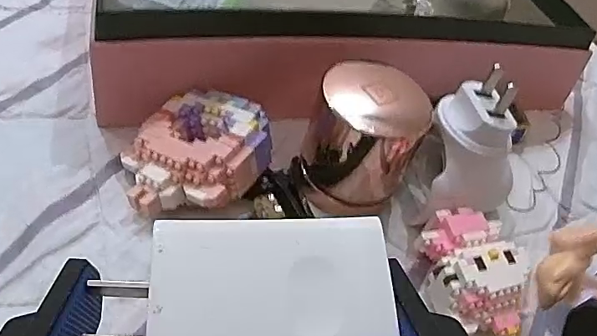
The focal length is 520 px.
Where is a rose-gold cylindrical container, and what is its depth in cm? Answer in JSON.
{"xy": [366, 133], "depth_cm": 18.2}
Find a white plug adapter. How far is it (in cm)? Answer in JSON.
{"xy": [479, 145], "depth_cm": 19.1}
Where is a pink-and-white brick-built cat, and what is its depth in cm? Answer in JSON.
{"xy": [475, 262], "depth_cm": 16.9}
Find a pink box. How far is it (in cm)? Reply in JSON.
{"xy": [212, 67], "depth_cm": 21.8}
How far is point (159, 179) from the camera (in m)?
0.190
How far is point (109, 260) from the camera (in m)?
0.181
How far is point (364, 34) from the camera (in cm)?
22.1
